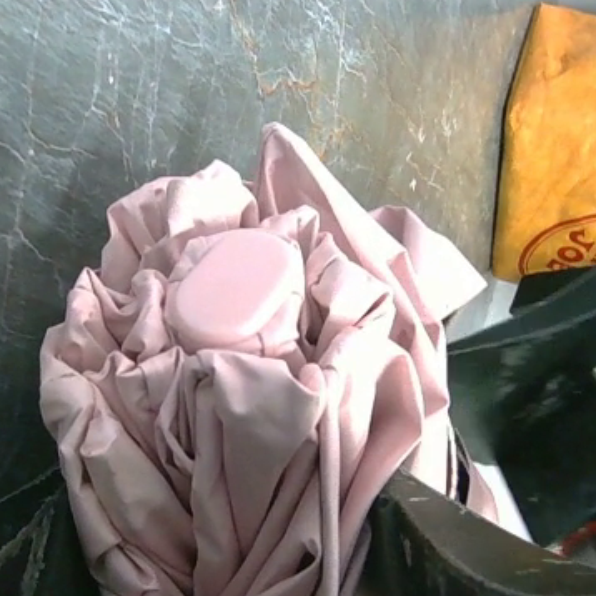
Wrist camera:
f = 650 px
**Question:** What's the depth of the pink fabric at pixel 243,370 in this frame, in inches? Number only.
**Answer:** 3.9

